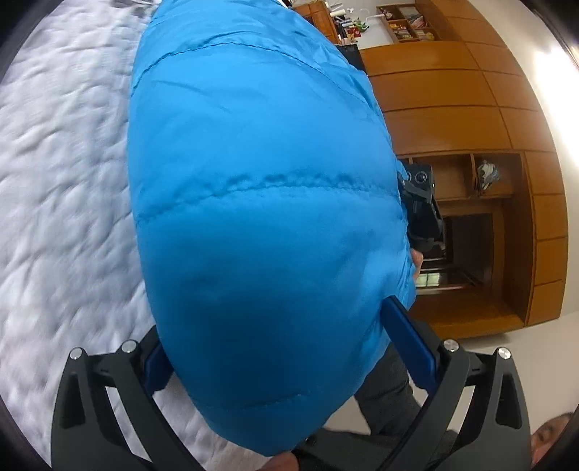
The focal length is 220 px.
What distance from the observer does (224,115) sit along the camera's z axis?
5.9 cm

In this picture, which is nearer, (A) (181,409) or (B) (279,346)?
(B) (279,346)

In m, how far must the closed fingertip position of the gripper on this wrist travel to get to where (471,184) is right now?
1.904

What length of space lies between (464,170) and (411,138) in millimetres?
566

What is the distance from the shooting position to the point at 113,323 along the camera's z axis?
0.079m

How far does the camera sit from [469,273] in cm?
228.3

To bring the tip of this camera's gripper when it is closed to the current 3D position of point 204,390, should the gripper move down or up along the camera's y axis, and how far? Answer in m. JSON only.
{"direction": "down", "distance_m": 0.029}

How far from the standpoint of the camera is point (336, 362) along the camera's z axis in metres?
0.089

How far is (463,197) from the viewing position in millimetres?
1405

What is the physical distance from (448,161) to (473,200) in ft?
1.444

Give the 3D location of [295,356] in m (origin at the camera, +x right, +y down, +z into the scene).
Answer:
(0.002, 0.044, 0.074)

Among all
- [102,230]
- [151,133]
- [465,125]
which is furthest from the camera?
[465,125]

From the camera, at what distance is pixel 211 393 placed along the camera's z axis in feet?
0.236

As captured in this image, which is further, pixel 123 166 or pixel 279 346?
pixel 123 166

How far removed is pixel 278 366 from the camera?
7.3cm

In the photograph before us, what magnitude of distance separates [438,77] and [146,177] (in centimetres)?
201.2

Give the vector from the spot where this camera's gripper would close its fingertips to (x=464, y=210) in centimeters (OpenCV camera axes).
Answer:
(163.3, -30.6, 147.7)

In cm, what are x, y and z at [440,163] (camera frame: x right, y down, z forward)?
(121.1, -61.3, 142.9)

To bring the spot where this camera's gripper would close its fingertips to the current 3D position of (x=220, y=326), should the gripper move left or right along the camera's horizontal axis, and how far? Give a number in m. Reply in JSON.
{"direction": "left", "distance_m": 0.022}

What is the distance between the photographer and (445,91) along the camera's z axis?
43.11 inches

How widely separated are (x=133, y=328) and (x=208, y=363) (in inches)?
2.41

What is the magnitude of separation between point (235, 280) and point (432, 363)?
3.02 inches

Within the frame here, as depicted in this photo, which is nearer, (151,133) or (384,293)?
(151,133)

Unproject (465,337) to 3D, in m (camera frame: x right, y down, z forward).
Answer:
(1.401, 0.789, 1.236)

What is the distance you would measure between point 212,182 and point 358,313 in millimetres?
78

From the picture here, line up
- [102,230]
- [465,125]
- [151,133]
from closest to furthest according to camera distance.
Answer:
[151,133], [102,230], [465,125]

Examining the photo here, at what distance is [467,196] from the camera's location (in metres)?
1.380
